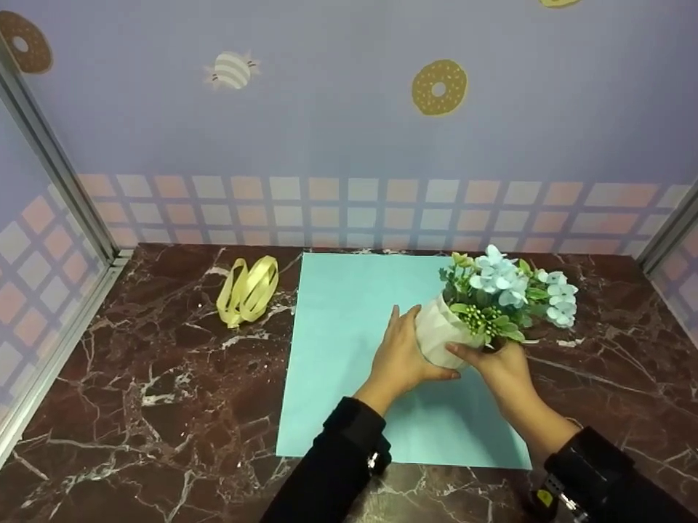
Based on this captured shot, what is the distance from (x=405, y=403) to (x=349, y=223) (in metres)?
0.385

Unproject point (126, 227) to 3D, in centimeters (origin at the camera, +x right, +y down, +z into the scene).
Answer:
(-50.7, -7.7, 84.5)

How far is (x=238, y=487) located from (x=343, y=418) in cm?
19.6

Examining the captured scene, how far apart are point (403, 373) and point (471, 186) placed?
1.364ft

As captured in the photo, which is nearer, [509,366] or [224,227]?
[509,366]

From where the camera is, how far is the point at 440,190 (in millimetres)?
764

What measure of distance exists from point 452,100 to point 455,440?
0.537m

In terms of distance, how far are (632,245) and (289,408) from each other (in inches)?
31.10

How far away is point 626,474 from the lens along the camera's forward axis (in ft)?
1.302

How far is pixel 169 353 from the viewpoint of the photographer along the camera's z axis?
2.155ft

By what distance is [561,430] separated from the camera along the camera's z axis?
441mm

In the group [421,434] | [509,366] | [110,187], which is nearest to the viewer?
[509,366]

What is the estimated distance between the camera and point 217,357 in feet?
2.156

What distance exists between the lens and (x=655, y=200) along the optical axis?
2.521 ft

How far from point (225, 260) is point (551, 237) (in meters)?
0.709

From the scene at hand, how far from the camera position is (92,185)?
76.2 centimetres

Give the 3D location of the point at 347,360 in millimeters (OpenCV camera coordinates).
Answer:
(-3, 172, 660)

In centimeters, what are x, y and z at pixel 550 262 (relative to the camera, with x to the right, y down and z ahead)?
(43.5, 0.3, 84.8)

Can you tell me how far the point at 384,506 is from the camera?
50.5 cm

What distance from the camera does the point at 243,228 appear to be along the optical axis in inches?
32.87

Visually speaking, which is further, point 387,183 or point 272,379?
point 387,183

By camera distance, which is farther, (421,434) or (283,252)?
(283,252)

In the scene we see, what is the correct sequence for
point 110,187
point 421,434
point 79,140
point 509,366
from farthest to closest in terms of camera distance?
point 110,187 > point 79,140 > point 421,434 > point 509,366
